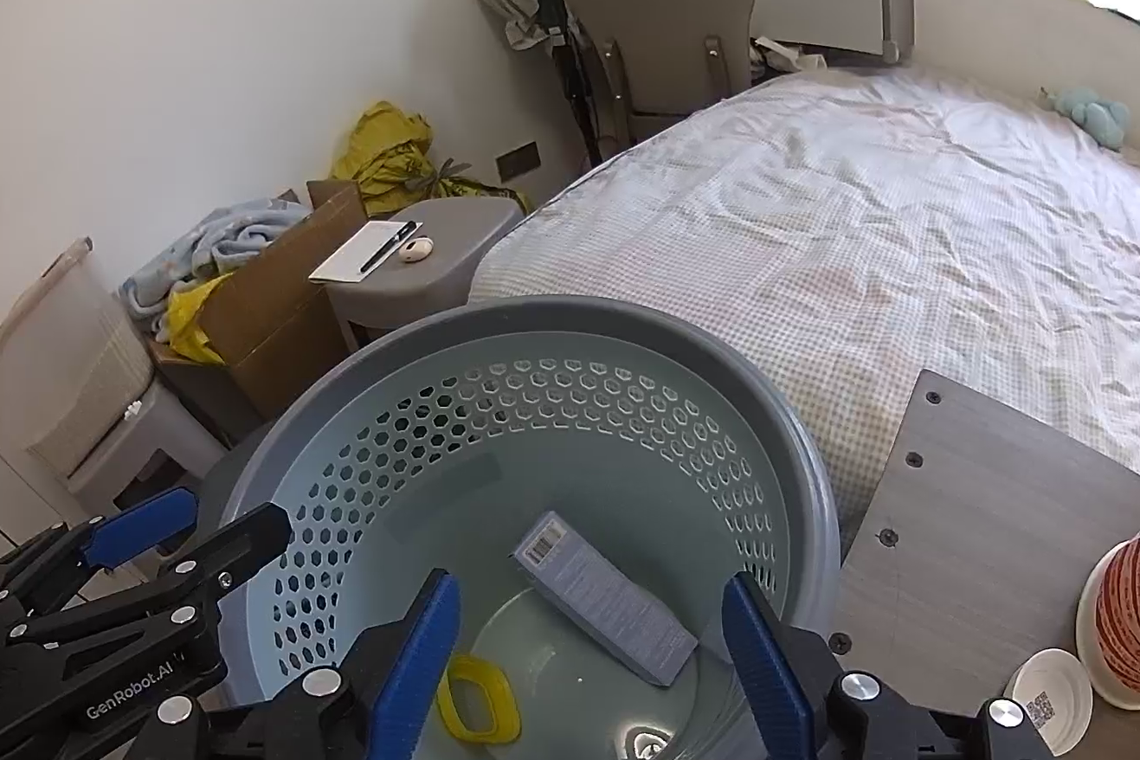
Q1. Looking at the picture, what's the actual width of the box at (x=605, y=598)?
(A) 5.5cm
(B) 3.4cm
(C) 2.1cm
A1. (A)

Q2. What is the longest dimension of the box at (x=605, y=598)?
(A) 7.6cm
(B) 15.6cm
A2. (B)

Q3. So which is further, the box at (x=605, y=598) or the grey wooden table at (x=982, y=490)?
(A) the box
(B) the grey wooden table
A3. (A)

